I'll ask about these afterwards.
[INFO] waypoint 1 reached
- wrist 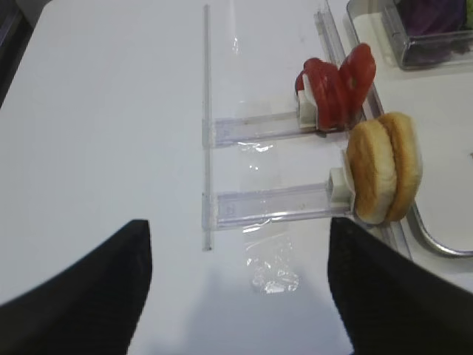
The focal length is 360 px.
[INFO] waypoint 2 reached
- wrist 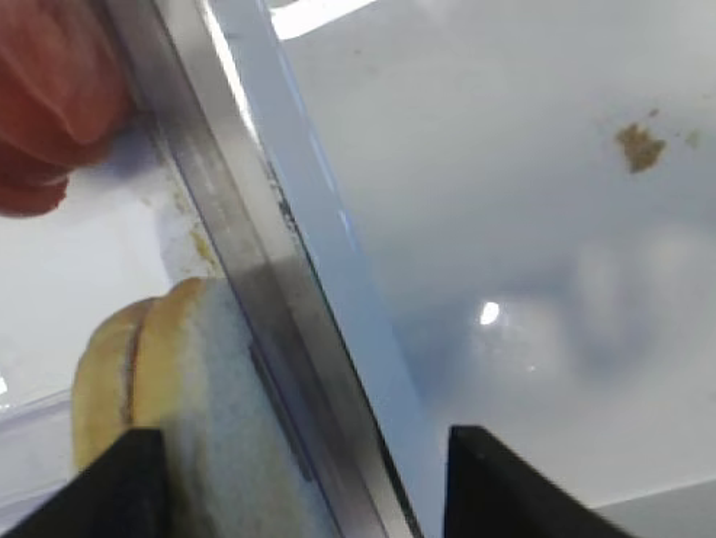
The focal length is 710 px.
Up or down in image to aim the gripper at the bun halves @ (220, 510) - down
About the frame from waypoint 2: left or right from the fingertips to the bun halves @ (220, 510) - left
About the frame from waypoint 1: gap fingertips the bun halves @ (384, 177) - 200 millimetres
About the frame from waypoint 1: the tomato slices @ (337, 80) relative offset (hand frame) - right by 107 millimetres, up by 9 millimetres, forward by 282 millimetres
